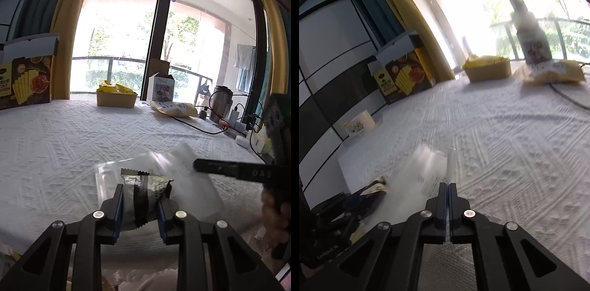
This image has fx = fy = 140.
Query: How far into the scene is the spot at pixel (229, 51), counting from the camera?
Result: 160.1 centimeters
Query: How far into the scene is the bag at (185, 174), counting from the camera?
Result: 18.1 centimeters
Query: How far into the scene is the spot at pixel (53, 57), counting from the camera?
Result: 39.0 centimeters
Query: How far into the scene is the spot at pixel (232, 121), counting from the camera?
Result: 49.7 centimeters
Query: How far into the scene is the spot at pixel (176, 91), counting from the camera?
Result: 229.4 centimeters
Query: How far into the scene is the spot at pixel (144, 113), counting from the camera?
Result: 48.1 centimeters
